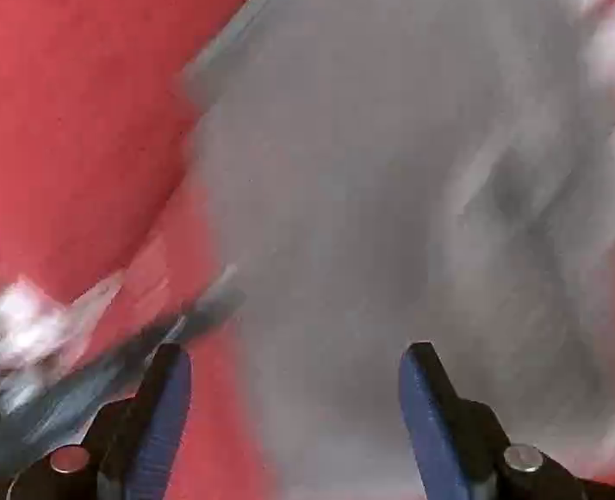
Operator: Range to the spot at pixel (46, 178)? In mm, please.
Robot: 386 mm
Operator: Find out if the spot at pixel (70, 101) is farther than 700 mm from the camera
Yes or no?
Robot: no
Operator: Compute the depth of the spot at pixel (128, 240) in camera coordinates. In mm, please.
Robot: 498 mm
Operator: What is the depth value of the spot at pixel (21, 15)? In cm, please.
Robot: 25.0 cm
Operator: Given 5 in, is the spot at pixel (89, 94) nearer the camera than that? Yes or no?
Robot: no
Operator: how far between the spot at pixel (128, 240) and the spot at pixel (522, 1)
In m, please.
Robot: 0.412 m
